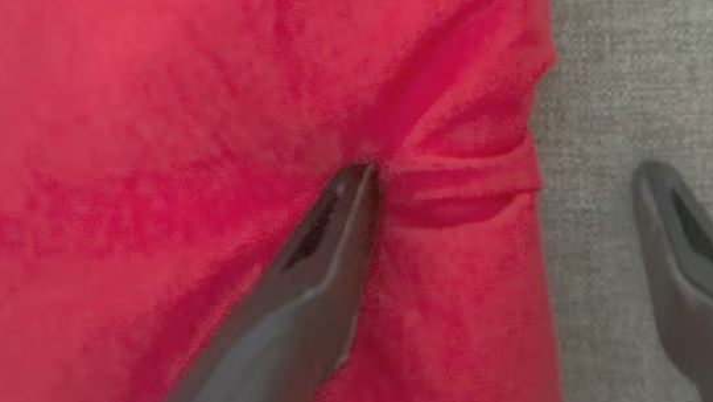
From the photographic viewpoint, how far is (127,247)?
115 millimetres

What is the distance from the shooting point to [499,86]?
0.292 feet

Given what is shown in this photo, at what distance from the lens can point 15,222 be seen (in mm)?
118

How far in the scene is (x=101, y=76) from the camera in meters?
0.110

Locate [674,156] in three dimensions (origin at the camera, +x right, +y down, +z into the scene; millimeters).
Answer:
(47, -6, 89)

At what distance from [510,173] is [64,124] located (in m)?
0.070

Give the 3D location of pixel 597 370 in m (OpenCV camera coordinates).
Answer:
(0.036, 0.026, 0.096)

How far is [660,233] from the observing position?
0.078 meters

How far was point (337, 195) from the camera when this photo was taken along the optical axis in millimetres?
98

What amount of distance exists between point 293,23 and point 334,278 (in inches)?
1.56

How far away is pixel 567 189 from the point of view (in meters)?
0.095

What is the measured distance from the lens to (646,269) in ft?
0.272

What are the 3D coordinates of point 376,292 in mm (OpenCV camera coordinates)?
(3, 13, 101)

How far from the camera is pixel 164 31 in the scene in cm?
10.6
